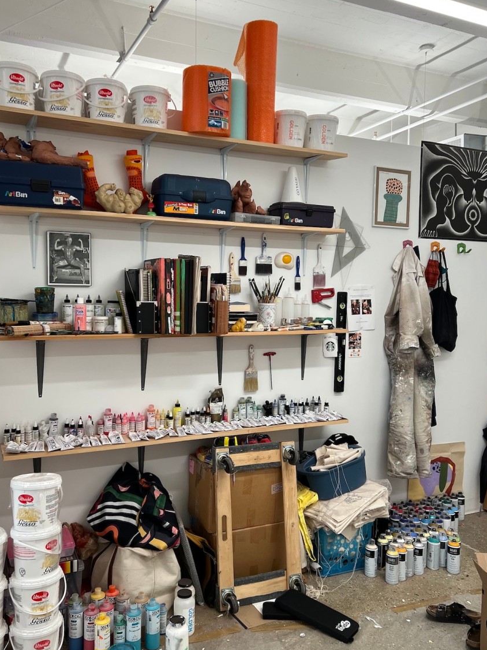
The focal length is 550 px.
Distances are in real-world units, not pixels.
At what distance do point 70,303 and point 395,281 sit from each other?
222cm

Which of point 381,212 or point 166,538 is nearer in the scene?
point 166,538

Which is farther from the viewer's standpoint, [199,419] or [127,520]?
[199,419]

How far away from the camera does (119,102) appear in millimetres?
2827

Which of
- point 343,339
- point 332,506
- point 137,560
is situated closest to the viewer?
point 137,560

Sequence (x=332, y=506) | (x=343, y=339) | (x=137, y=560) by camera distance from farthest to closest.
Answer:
1. (x=343, y=339)
2. (x=332, y=506)
3. (x=137, y=560)

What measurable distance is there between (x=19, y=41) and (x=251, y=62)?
1.98 metres

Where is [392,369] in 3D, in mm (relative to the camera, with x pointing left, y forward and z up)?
(-1036, 3838, -310)

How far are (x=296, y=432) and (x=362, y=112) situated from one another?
468 cm

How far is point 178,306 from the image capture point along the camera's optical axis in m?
2.92

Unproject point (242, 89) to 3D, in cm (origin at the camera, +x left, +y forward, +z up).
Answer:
(1, 313, 133)

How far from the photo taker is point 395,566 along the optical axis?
313 centimetres

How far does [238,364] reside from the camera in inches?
135

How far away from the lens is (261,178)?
3.44 metres

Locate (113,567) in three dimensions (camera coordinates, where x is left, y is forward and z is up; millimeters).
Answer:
(638, 2675, -1186)

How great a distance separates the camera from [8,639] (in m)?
2.48

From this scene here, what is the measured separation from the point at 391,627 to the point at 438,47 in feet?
15.1

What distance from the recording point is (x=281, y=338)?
355cm

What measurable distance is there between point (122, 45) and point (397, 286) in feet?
9.14

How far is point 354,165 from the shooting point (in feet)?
12.2

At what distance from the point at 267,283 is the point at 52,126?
4.92 ft

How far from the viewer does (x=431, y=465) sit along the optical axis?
4.11m

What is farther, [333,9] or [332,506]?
[333,9]
